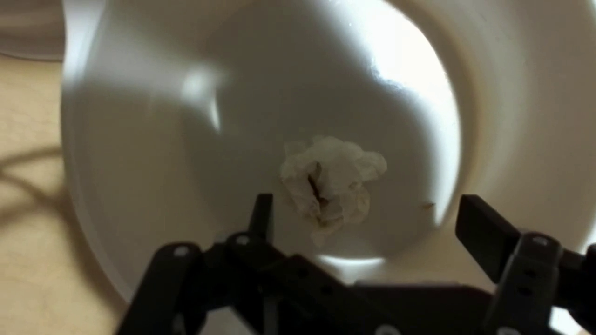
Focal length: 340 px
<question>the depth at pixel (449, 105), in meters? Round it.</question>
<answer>0.21</answer>
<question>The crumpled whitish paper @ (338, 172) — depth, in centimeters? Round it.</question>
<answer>17</answer>
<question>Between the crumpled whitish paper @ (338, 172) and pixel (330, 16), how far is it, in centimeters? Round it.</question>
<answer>9</answer>
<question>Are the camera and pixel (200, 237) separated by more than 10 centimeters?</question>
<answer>yes</answer>
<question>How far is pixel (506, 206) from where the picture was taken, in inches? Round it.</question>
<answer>7</answer>
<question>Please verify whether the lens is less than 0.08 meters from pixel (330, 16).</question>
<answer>no</answer>
